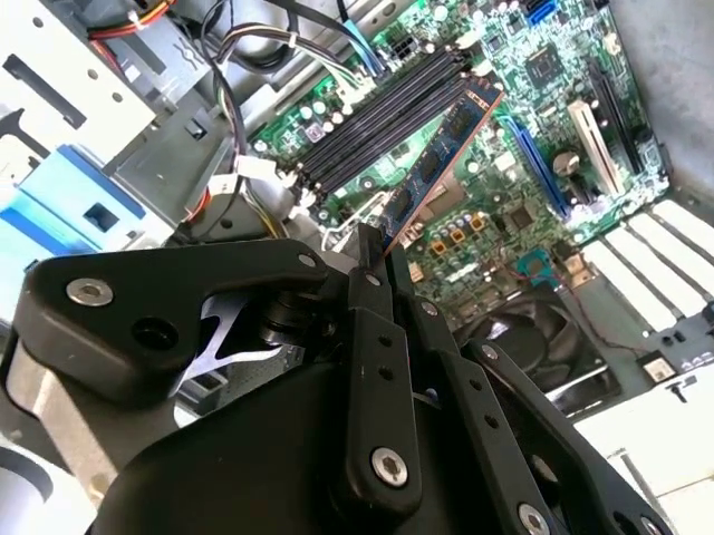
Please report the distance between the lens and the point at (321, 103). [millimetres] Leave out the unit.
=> 299
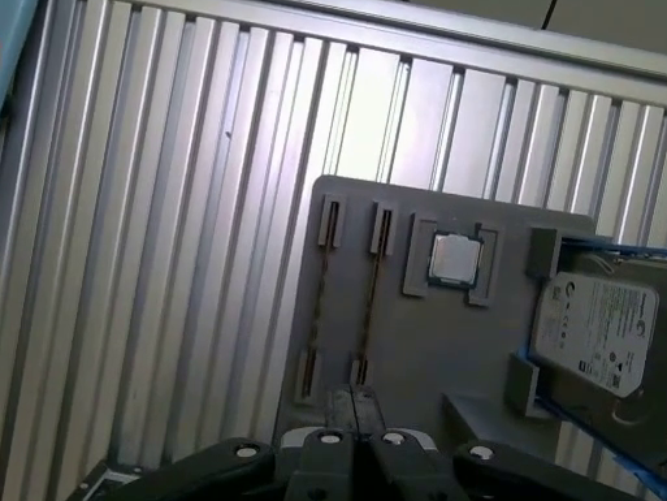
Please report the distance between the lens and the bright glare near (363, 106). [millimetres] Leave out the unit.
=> 371
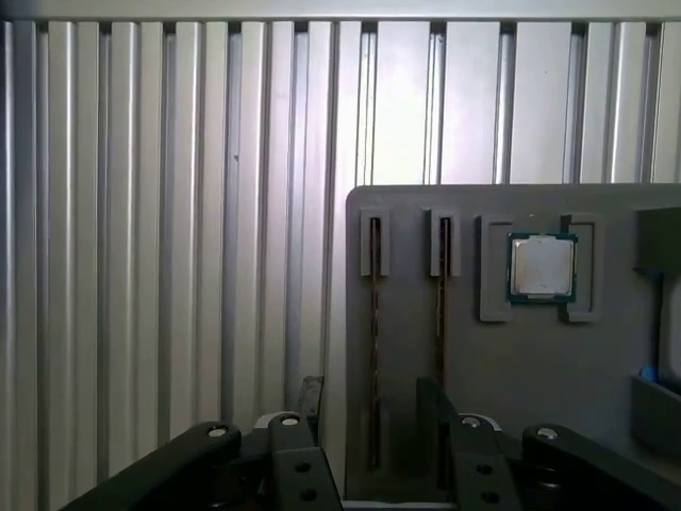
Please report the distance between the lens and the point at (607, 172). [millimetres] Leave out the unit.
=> 236
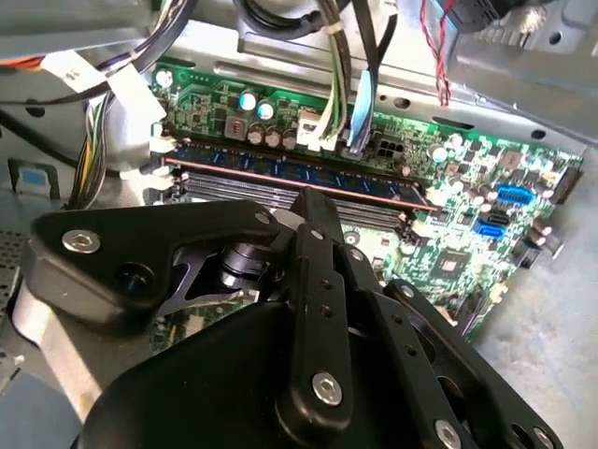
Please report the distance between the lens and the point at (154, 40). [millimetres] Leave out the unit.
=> 150
